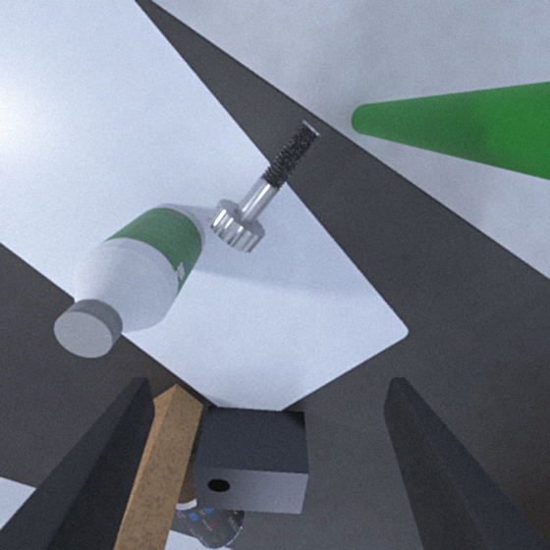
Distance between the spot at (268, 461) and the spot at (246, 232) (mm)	260
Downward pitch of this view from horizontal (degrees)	63
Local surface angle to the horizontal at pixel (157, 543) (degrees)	90
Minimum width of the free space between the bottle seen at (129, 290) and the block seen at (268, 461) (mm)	200
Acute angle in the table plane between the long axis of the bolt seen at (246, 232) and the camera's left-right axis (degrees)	51
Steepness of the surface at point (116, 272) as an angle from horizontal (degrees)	58
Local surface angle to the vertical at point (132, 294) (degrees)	32
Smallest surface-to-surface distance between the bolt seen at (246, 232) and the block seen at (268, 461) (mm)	232
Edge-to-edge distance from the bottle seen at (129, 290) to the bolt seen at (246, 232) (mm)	17
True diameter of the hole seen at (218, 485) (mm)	26
